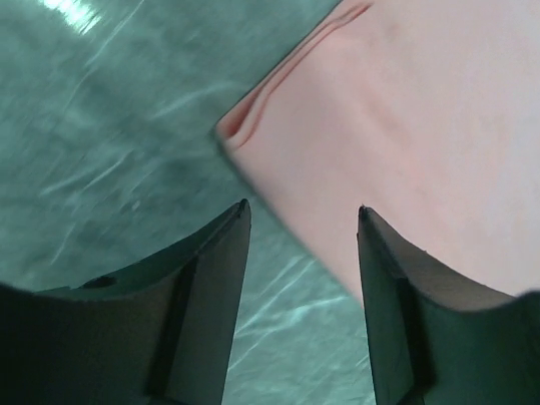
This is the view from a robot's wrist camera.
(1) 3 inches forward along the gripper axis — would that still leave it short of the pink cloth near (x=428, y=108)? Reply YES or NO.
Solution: YES.
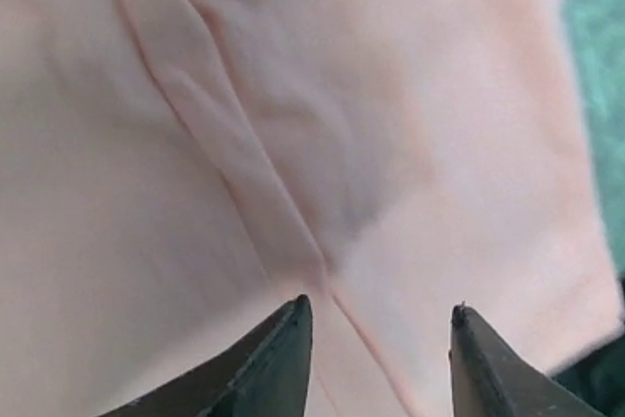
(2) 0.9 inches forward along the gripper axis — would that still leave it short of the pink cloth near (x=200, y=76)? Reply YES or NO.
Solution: YES.
